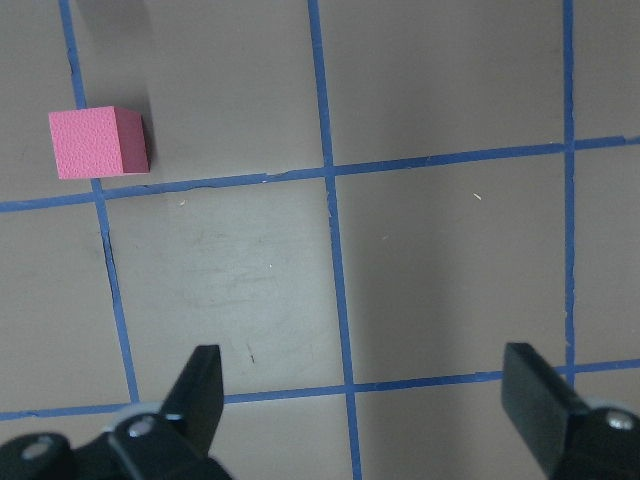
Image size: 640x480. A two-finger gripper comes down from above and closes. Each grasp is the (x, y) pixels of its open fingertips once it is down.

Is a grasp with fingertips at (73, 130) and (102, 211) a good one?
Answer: No

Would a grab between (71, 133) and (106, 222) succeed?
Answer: No

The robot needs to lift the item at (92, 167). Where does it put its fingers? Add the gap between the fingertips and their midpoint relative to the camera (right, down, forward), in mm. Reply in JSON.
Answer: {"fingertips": [[84, 186], [114, 98]], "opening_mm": 90, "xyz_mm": [-217, -90, 441]}

